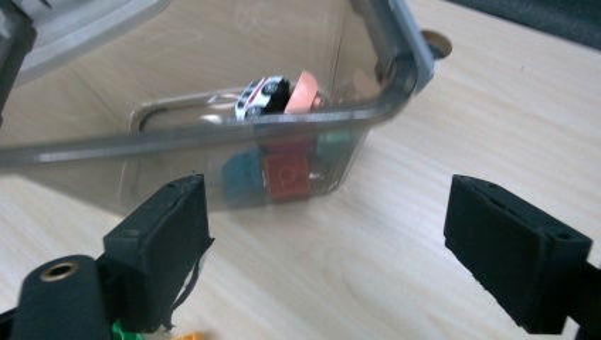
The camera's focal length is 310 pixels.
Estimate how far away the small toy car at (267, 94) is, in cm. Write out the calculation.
True size ~ 4.3 cm
Edge pixels: (239, 100), (289, 91)
Size in pixels = sqrt((289 - 239)**2 + (100 - 91)**2) = 51 px
Distance = focal length * true size / size in pixels = 310 * 4.3 / 51 = 26.1 cm
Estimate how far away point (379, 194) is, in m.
0.258
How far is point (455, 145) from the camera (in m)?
0.279
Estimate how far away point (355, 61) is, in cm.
22.0
